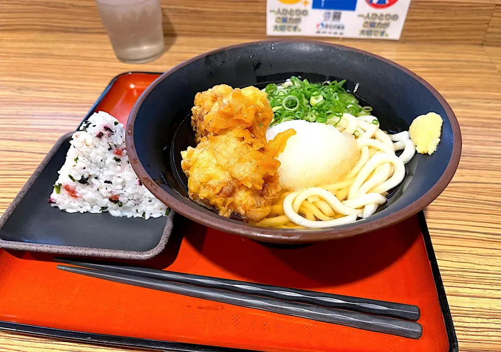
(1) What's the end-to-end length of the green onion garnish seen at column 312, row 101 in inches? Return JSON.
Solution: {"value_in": 3.0}
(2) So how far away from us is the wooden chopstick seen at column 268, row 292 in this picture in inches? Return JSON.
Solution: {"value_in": 9.7}
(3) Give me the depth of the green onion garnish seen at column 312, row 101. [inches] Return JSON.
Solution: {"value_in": 12.5}
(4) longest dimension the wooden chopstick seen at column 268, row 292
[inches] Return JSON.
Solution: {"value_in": 8.1}
